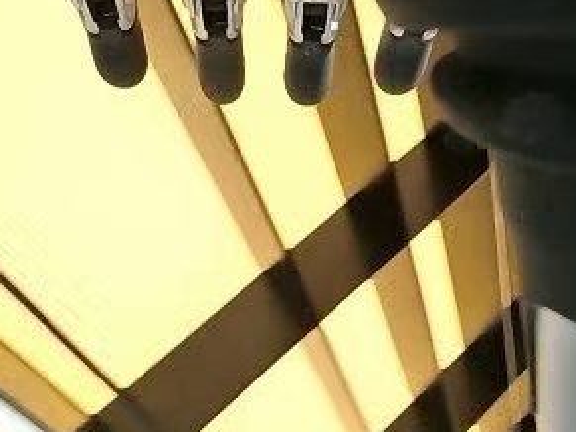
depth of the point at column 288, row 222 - 88.2 cm.
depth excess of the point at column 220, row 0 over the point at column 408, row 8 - 9.7 cm.
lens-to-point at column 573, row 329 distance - 7.7 cm.
